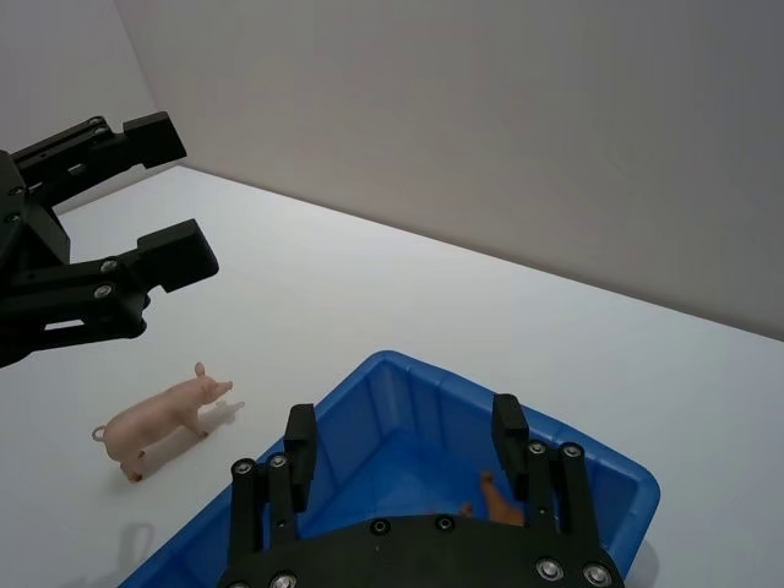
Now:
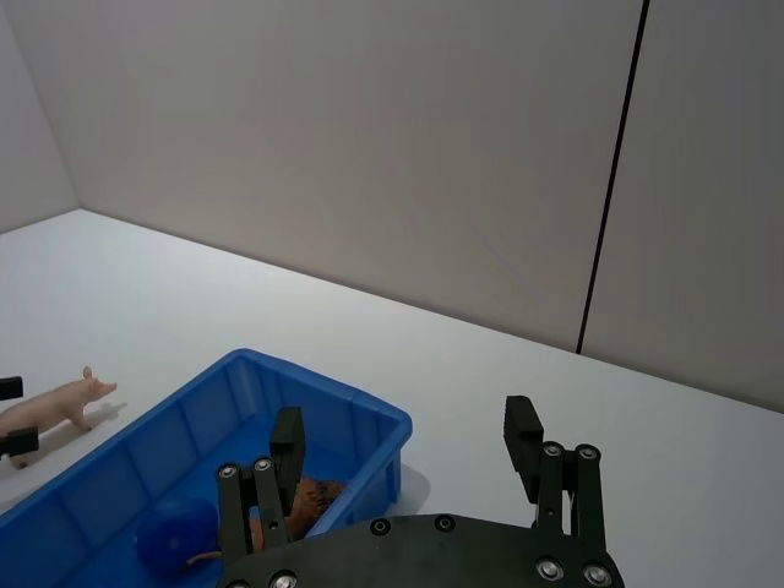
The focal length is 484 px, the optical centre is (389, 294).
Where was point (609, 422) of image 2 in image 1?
out of view
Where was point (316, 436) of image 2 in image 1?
[486, 469]
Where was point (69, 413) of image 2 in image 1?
[183, 419]
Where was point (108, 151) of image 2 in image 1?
[204, 102]
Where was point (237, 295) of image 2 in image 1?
[354, 267]
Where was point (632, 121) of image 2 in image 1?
out of view
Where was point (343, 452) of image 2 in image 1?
hidden
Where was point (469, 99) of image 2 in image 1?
out of view
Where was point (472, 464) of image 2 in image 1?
[716, 527]
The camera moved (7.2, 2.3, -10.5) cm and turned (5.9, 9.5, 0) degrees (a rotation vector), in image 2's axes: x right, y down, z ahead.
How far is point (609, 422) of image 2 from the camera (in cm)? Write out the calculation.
Same point in image 1: out of view, so can't triangulate
Estimated depth ≈ 41.6 cm
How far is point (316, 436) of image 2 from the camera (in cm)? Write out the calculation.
Same point in image 1: (486, 469)
Lens distortion: small
With the camera's turn undone = (486, 469) rotated by (-5.9, -9.5, 0) degrees = (407, 524)
Disparity in x = 407 - 316 = 91 px
Pixels from centre = 407 - 389 = 18 px
Depth = (focal length × move right - pixels from centre × move ahead) / disparity = (484 × 7.2 - 18 × (-10.5)) / 91 = (3484.8 - (-189)) / 91 = 3673.8 / 91 = 40.4 cm
